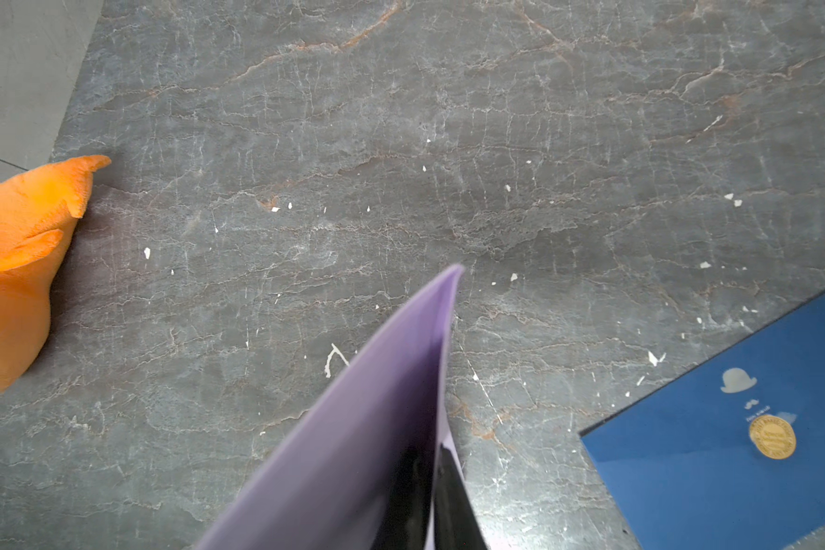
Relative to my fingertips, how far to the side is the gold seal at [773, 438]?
About 22.5 centimetres to the right.

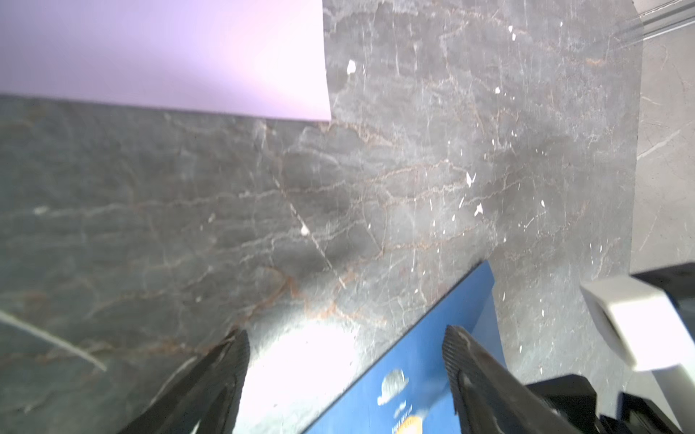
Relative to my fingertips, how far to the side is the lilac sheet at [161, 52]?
About 6.2 centimetres to the left.

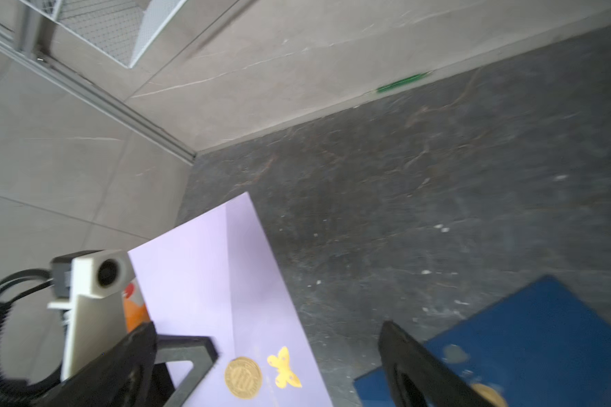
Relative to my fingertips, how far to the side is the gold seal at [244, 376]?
About 1.8 centimetres to the left.

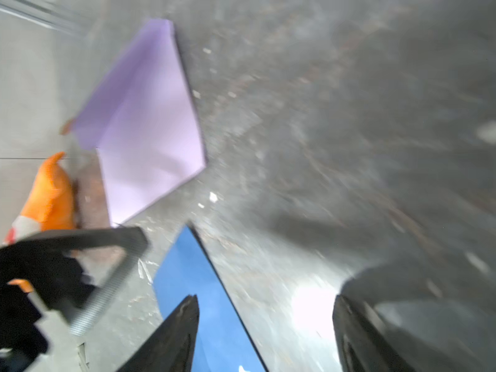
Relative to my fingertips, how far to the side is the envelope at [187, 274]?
About 6.9 centimetres to the left.

